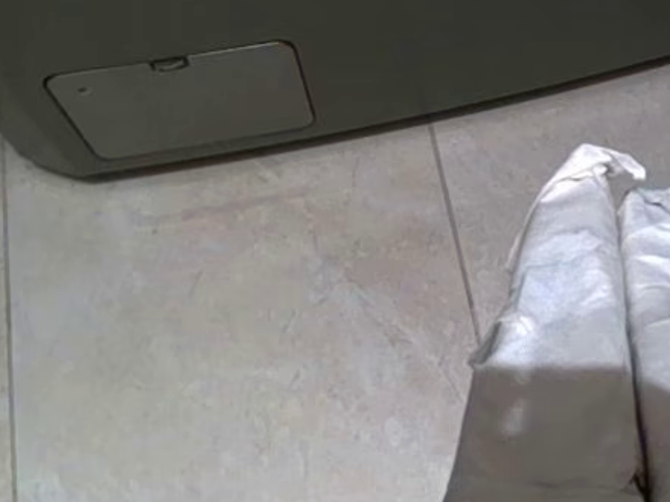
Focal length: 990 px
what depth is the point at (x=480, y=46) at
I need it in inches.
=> approximately 27.8 in
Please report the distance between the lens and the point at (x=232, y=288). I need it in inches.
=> approximately 29.9 in
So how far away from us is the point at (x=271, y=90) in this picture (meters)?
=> approximately 0.710 m
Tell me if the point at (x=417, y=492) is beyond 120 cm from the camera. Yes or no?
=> no
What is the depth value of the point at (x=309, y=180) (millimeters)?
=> approximately 787 mm
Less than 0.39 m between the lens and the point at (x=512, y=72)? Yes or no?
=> no
